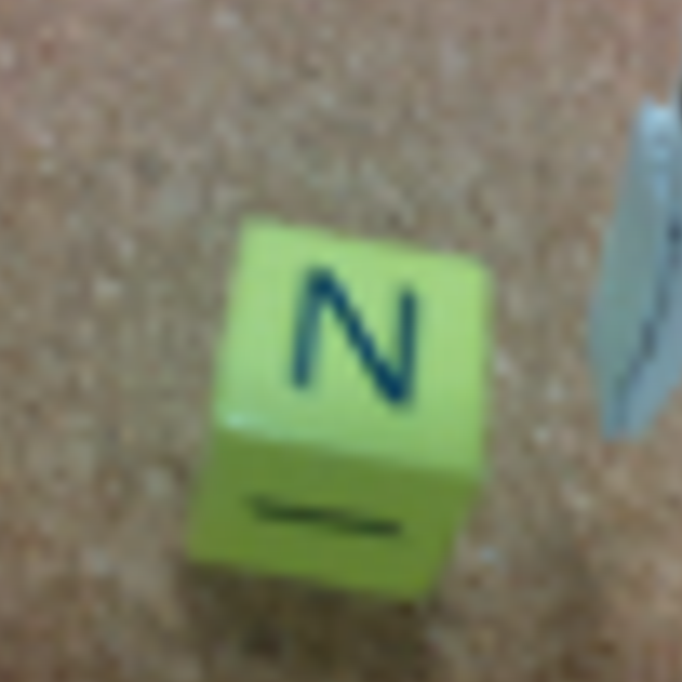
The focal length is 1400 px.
Judging from the image, how far is the brown cork tabletop located at 20,661 from the yellow block located at 341,421? No need to be exact. Tell me briefly. Around 55 mm, point to point.
Estimate how far the spot at 394,260 lies from the spot at 153,287 in the physical scene. No need to be exact. Tell me briefly. ~56 mm
What's the camera's distance to the yellow block located at 341,421? No need to be exact. Answer in a sentence. It's 166 mm away.
